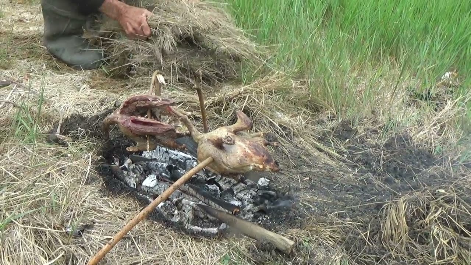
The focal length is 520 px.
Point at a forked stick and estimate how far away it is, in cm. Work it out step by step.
Position in the image: (201, 101)
Edges: (198, 71), (206, 133)
Apparent size = √((206 − 198)² + (133 − 71)²) = 63 px
Physical size ≈ 25.7 cm
Depth = focal length × physical size ÷ apparent size = 520 × 25.7 ÷ 63 = 212.1 cm
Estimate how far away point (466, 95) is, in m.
2.62
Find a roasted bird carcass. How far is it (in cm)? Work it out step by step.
Position in the image: (231, 145)
Edges: (170, 107), (277, 170)
Apparent size = √((277 − 170)² + (170 − 107)²) = 124 px
Physical size ≈ 45.3 cm
Depth = focal length × physical size ÷ apparent size = 520 × 45.3 ÷ 124 = 190.0 cm
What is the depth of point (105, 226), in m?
1.98
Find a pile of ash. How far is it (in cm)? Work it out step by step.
Position in the image: (199, 191)
Edges: (112, 169), (289, 214)
Apparent size = √((289 − 112)² + (214 − 169)²) = 183 px
Physical size ≈ 74.9 cm
Depth = focal length × physical size ÷ apparent size = 520 × 74.9 ÷ 183 = 212.8 cm
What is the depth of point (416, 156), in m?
2.25
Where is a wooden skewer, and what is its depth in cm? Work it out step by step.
Position in the image: (148, 210)
Edges: (87, 264), (210, 156)
Apparent size = √((210 − 87)² + (264 − 156)²) = 164 px
Physical size ≈ 53.0 cm
Depth = focal length × physical size ÷ apparent size = 520 × 53.0 ÷ 164 = 168.0 cm
